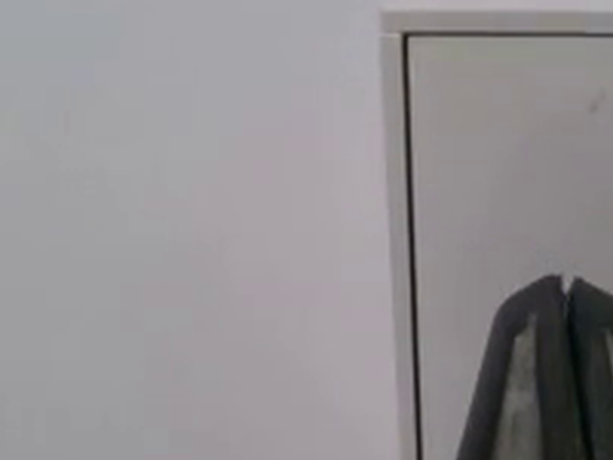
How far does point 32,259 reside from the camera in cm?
82.1

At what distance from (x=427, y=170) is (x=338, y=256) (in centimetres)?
36.0

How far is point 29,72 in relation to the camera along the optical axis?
734mm

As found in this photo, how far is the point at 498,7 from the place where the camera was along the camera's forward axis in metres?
0.39

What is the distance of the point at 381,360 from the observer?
842 mm

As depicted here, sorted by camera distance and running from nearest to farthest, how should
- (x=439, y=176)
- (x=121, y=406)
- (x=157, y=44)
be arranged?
1. (x=439, y=176)
2. (x=157, y=44)
3. (x=121, y=406)

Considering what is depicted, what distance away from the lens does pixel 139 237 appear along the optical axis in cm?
79.7

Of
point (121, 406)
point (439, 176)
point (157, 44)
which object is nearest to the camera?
point (439, 176)

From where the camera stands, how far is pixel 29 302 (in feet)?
2.77

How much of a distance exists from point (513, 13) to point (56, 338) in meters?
0.58

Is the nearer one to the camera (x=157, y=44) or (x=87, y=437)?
(x=157, y=44)

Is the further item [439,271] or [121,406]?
[121,406]

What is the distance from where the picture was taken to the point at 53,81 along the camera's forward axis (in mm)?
735

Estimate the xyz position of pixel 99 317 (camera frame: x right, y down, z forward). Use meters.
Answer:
(-0.162, 0.072, 0.849)

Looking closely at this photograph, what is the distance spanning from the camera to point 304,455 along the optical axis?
0.92 metres

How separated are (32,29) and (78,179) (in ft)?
0.37

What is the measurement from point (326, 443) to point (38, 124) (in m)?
0.36

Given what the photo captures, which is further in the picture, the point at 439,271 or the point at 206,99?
the point at 206,99

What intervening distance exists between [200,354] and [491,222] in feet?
1.51

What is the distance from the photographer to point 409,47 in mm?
400

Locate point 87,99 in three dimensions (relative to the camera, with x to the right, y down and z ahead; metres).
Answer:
(-0.144, -0.086, 0.739)

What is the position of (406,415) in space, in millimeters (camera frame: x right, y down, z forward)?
(51, 94, 509)

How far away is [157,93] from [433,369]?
32.8cm
